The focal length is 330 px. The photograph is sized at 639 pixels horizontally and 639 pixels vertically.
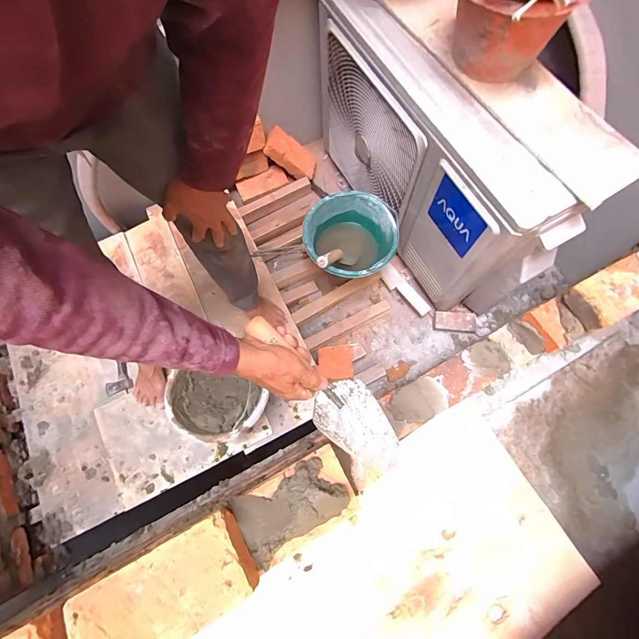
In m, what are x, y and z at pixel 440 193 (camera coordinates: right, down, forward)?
(0.275, -0.286, 0.757)

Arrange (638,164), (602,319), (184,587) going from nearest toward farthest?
(184,587) < (638,164) < (602,319)

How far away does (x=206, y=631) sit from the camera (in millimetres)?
716

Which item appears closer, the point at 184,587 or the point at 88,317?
the point at 88,317

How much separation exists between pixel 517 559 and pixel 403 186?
95.4 cm

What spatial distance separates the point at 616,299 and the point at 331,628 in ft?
3.035

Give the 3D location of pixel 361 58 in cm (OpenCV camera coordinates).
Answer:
(9.8, -60.9, 77.8)

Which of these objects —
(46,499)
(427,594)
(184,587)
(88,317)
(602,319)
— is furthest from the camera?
(46,499)

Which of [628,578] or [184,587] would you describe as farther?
[628,578]

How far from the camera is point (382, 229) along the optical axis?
1.027 metres

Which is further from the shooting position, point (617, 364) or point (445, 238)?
point (617, 364)

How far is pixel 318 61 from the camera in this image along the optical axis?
95.2 centimetres

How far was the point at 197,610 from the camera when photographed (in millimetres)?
372

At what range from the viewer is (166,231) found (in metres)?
1.150

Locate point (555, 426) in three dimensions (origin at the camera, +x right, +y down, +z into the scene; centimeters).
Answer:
(65.1, 29.5, 91.9)

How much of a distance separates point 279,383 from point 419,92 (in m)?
0.685

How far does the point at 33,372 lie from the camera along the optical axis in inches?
40.43

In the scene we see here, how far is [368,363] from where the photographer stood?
1085 mm

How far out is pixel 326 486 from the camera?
1.540 feet

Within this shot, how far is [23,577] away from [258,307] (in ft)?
2.852

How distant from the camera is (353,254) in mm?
1074

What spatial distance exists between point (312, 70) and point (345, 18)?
0.738ft

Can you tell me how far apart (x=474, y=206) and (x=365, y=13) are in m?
0.511
